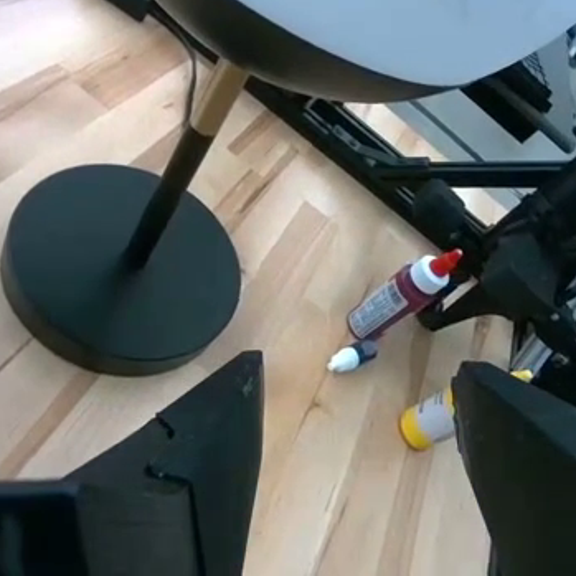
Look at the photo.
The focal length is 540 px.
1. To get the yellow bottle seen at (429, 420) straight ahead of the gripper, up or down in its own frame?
In the gripper frame, pointing straight at the yellow bottle seen at (429, 420) requires the gripper to move down.
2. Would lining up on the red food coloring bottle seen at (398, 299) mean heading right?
Yes.
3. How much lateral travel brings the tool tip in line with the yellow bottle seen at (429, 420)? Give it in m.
Compared with the fingertips, the yellow bottle seen at (429, 420) sits off to the side by 0.076 meters right.
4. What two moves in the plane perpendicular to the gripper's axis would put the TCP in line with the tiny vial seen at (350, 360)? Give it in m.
To line the gripper up with the tiny vial seen at (350, 360) in its own frame, it should move 0.016 meters right and 0.145 meters down.
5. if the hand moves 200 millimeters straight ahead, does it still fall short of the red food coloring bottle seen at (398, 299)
Yes.
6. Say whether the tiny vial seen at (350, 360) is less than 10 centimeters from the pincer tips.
No.
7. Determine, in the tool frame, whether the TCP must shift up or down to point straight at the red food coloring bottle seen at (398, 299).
For pointing at the red food coloring bottle seen at (398, 299), the required vertical shift in the tool frame is down.
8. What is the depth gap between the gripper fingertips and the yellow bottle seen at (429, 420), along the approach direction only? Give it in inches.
The approach depth from the fingertips to the yellow bottle seen at (429, 420) is about 10.0 inches.
